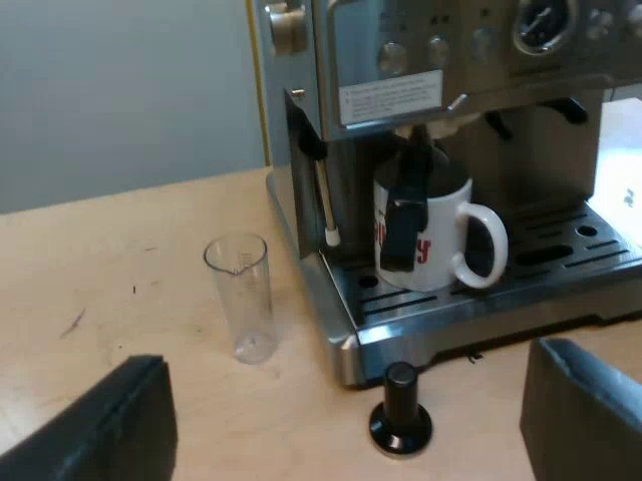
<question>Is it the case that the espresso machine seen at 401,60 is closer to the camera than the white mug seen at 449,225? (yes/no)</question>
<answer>Yes</answer>
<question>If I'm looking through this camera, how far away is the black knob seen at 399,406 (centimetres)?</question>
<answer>Roughly 44.1 centimetres</answer>
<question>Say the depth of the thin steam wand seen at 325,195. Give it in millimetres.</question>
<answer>Roughly 519 millimetres</answer>
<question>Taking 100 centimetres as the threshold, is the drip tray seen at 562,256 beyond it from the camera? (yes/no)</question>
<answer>No</answer>
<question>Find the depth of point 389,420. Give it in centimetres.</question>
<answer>Roughly 45.7 centimetres</answer>
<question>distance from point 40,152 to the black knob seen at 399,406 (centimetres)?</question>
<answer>Roughly 93.5 centimetres</answer>
